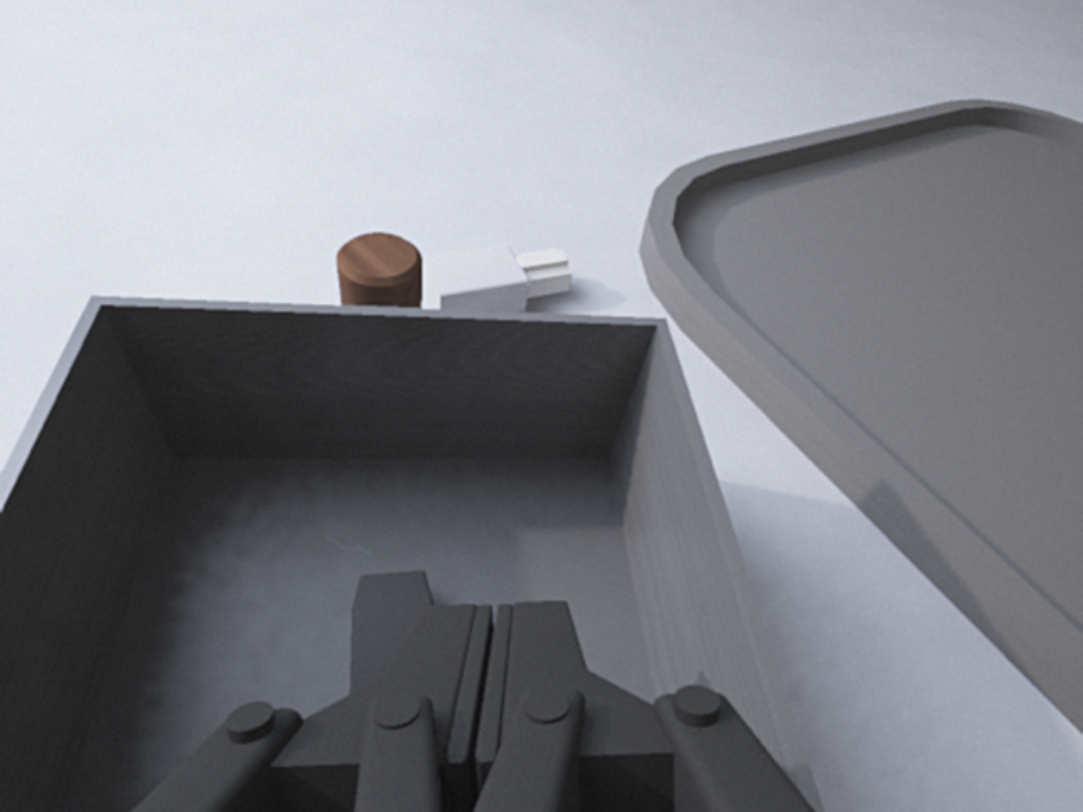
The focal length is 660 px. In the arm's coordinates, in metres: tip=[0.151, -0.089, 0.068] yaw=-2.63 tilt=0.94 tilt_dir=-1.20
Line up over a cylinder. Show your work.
Cylinder: pixel (379, 271)
Where the gripper would land, going straight down: (483, 709)
Error right in the picture ≈ -0.027 m
Error up in the picture ≈ 0.075 m
Picture right, in the arm's axes = (cos(yaw), sin(yaw)) = (cos(-2.63), sin(-2.63)) = (-0.872, -0.490)
Picture up, in the arm's axes = (-sin(yaw), cos(yaw)) = (0.490, -0.872)
Move = error right × picture right + error up × picture up = -0.027 × (-0.872, -0.490) + 0.075 × (0.490, -0.872) = (0.060, -0.052) m
Target = tip + move = (0.151, -0.089) + (0.060, -0.052) = (0.211, -0.141) m
Length of the move = √(0.060² + (-0.052)²) = 0.079 m
Lined up to begin with (within 0.02 m)? 0.079 ≥ 0.02, so no
